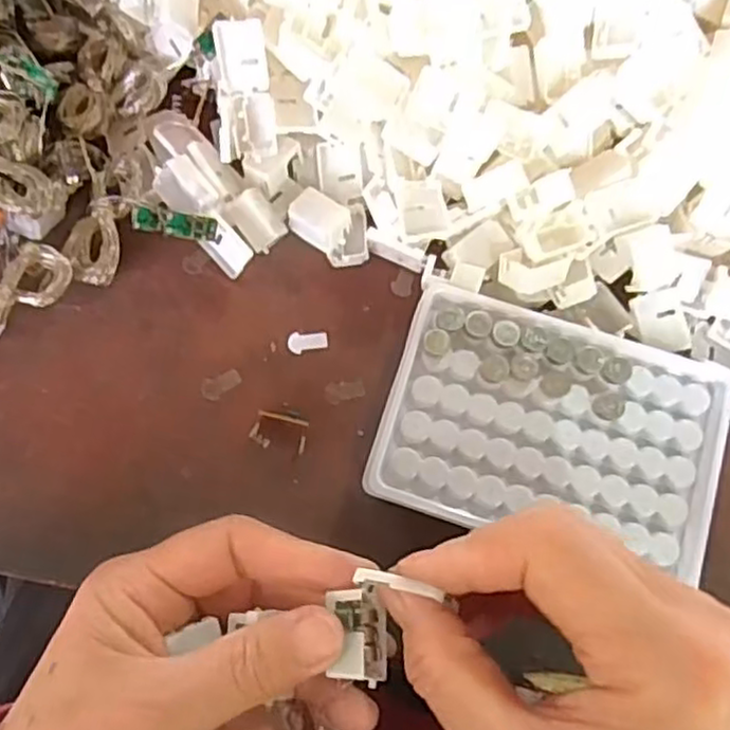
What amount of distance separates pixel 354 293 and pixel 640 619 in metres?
0.203

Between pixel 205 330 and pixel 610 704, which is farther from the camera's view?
pixel 205 330

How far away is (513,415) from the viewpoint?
306mm

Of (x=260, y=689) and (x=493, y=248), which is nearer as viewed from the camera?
(x=260, y=689)

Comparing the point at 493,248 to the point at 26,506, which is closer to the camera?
the point at 26,506

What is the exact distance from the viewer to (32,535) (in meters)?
0.288

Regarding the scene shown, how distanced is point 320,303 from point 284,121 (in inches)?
3.27

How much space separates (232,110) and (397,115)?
7.1 centimetres

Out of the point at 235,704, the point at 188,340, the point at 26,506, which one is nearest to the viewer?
the point at 235,704

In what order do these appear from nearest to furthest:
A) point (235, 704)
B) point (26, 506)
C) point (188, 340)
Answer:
point (235, 704)
point (26, 506)
point (188, 340)

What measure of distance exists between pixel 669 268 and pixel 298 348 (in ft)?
0.526

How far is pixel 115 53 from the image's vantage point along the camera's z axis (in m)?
0.329

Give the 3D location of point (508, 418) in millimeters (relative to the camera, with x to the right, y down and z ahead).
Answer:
(57, 22, 306)

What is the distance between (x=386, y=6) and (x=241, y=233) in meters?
0.107

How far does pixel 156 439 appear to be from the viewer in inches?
12.03

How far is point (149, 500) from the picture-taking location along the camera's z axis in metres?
0.297

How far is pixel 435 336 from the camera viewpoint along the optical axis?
12.25 inches

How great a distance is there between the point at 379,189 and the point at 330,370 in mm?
82

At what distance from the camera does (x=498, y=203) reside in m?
0.317

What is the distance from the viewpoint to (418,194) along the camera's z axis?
31.9cm

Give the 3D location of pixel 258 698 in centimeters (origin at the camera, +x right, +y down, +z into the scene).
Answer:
(-3.0, 9.4, 19.9)

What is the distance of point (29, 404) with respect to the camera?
1.001 ft

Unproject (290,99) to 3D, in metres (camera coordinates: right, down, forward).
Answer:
(-0.034, -0.117, 0.331)
